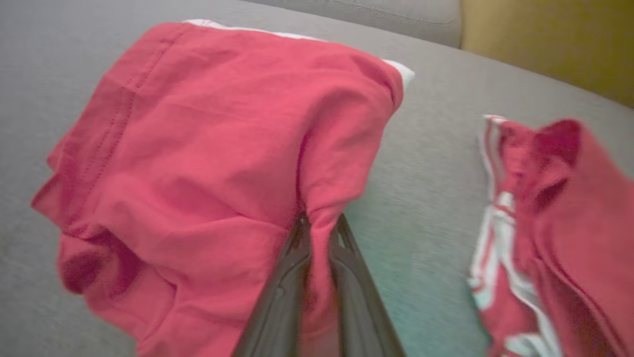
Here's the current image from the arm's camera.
Does the spot at (568, 326) lie farther from the camera than the spot at (103, 30)?
(A) Yes (B) No
Answer: (B) No
Does the spot at (496, 148) lie farther from the camera than the spot at (171, 268)?
(A) Yes (B) No
Answer: (A) Yes
Does the spot at (110, 179) lie farther from the camera than the spot at (43, 230)?
(A) Yes (B) No
Answer: (B) No
How far back from the lens is the spot at (196, 236)?
(A) 47 mm (B) 185 mm (C) 367 mm (D) 93 mm
Answer: (D) 93 mm
Say how far the spot at (103, 30) is from the spot at (43, 230).
(A) 244 mm (B) 516 mm
Answer: (A) 244 mm
